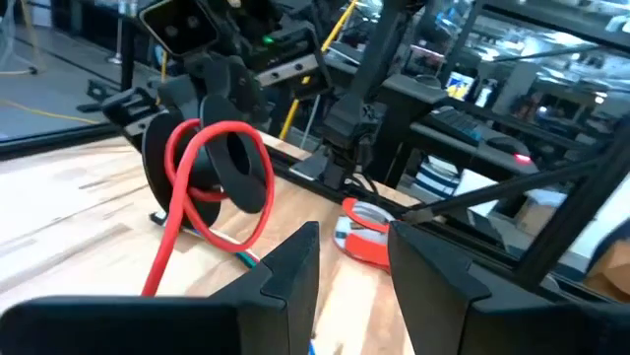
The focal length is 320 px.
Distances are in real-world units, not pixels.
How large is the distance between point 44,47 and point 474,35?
14.857 ft

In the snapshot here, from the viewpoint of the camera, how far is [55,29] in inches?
159.60

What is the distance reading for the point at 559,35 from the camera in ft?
9.64

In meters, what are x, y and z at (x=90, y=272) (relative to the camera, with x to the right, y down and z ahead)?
(-0.219, 0.088, 0.303)

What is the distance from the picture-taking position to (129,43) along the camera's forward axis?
261.2cm

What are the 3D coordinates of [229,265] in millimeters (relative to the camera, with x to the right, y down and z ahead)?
(-102, 98, 369)

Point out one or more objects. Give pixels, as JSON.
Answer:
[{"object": "spool", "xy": [213, 177]}]

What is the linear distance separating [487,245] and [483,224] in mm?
69

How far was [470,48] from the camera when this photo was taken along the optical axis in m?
3.19

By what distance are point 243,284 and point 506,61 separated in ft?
12.45

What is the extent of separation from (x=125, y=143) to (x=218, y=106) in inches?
18.02

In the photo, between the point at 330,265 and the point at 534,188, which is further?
the point at 534,188

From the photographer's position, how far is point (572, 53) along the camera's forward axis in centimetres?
294.7

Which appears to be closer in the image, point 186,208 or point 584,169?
point 186,208

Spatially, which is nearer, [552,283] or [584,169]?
[584,169]

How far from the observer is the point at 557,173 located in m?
0.47

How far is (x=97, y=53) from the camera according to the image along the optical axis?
3837 mm

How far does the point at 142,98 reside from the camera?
0.861 feet
